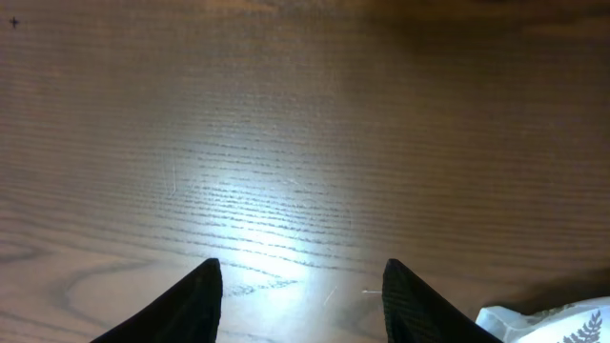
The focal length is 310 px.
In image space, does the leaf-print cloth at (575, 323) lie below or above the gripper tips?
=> Below.
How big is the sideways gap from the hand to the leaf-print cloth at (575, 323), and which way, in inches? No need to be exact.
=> 7 in to the right.
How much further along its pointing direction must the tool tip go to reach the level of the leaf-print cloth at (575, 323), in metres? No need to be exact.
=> 0.07 m.
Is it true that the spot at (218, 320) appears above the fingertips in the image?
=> No.
